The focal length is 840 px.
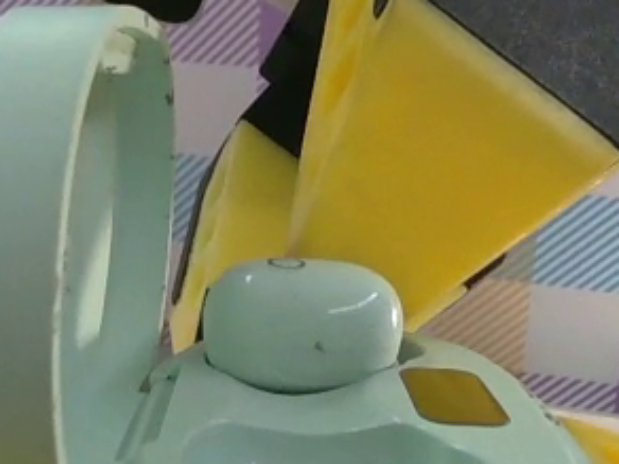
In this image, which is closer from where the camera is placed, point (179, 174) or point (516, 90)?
point (516, 90)

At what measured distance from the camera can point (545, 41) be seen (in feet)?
0.330

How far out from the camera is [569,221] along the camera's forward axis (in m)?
0.729

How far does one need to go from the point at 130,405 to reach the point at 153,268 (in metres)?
0.019

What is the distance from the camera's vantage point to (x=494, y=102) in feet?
0.310

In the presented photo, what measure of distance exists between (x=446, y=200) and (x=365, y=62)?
1.9 cm

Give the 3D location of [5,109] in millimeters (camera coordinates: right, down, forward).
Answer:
(-20, -8, 56)

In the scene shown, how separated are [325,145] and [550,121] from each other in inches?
1.06

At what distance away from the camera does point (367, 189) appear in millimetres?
99

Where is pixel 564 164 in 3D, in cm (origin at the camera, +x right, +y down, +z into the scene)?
(3.0, -0.8, 9.5)

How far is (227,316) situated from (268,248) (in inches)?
2.71

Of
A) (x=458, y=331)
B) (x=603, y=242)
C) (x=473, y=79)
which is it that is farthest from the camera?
(x=458, y=331)

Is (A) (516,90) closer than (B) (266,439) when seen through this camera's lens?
No

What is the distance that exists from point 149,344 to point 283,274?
0.018 metres

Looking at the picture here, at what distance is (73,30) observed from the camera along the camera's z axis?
6.1 centimetres

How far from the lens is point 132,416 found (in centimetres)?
7.9

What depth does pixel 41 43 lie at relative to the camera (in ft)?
0.196

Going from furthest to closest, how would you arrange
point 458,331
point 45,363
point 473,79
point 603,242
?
point 458,331, point 603,242, point 473,79, point 45,363

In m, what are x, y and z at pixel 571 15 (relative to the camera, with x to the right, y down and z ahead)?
(0.034, -0.028, 0.105)

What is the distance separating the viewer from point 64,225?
0.178 ft

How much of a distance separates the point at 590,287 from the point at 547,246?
0.053m

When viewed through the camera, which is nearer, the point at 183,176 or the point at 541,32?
the point at 541,32

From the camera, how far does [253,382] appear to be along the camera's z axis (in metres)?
0.080
